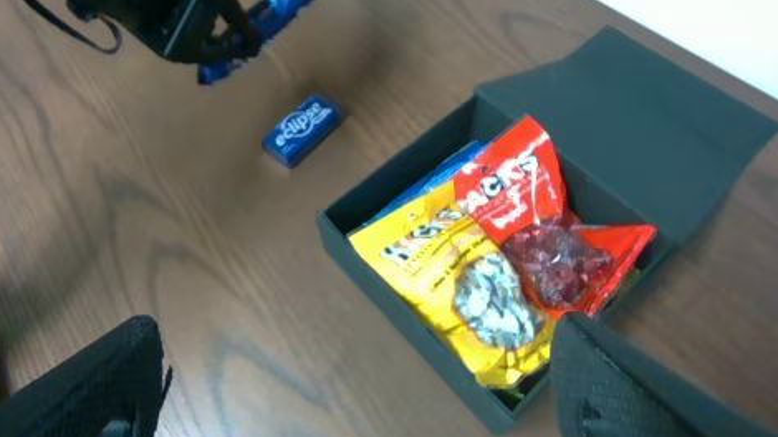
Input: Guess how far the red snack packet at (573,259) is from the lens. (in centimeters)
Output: Depth: 40.4cm.
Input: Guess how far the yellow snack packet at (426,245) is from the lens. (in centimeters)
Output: Depth: 40.0cm.
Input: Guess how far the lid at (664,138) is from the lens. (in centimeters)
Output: Depth: 52.8cm.
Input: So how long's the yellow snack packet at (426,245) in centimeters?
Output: I'd guess 14.7cm.
